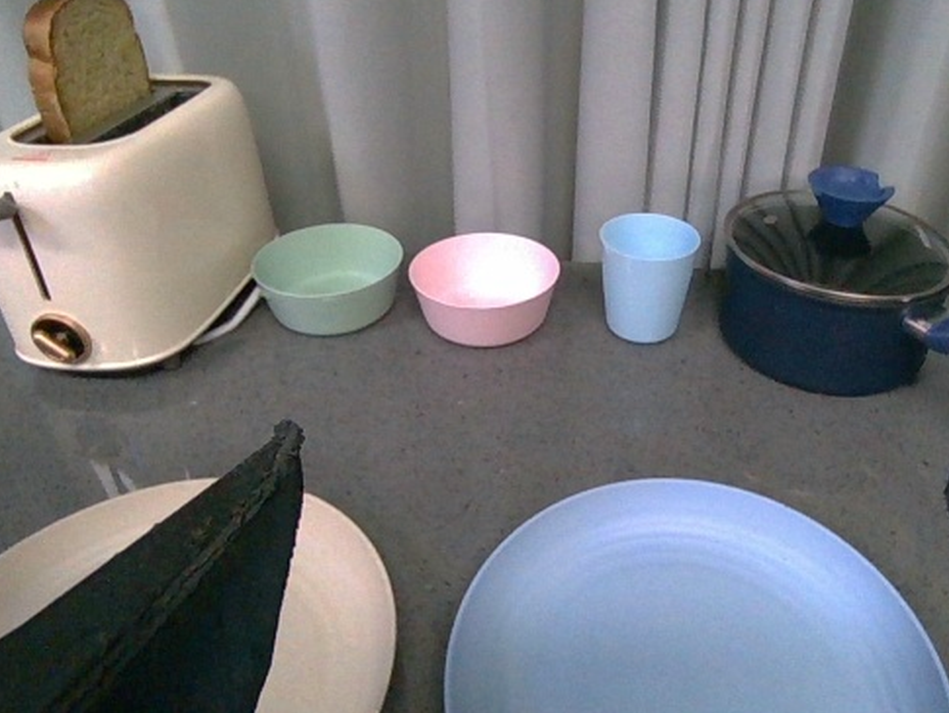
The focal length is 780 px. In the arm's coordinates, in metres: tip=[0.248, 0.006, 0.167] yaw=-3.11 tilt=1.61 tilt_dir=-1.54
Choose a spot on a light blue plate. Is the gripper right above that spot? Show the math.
Light blue plate: at (691, 621)
Where the gripper would land: below the picture
Gap right in the picture ≈ 0.055 m
Gap up in the picture ≈ 0.186 m
Picture right, in the arm's axes = (cos(yaw), sin(yaw)) = (cos(-3.11), sin(-3.11)) = (-1.000, -0.032)
Picture up, in the arm's axes = (-sin(yaw), cos(yaw)) = (0.032, -1.000)
Move = gap right × picture right + gap up × picture up = 0.055 × (-1.000, -0.032) + 0.186 × (0.032, -1.000) = (-0.049, -0.188) m
Goal = tip + move = (0.248, 0.006) + (-0.049, -0.188) = (0.199, -0.182) m
Length of the move = √((-0.049)² + (-0.188)²) = 0.194 m
Lined up (within 0.02 m)? 0.194 ≥ 0.02, so no
